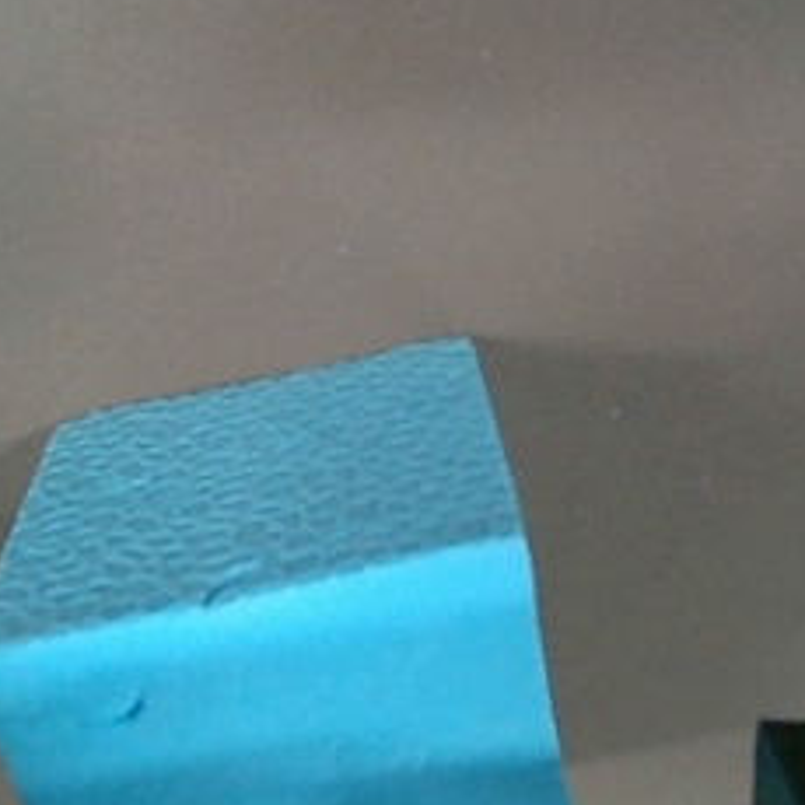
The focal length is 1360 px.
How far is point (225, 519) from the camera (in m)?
0.155
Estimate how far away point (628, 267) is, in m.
0.193
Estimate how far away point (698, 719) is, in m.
0.216
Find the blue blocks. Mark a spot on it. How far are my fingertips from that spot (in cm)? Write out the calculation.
Where the fingertips would meet: at (367, 750), depth ≈ 16.4 cm
Blue blocks: at (281, 761), depth ≈ 14.2 cm
Ahead = object depth - fingertip depth = 14.2 - 16.4 = -2.2 cm
Right of the fingertips ≈ -0.8 cm
Down from the fingertips ≈ -0.7 cm
Distance = √(ahead² + right² + down²) = √((-2.2)² + (-0.8)² + (-0.7)²) = 2.4 cm
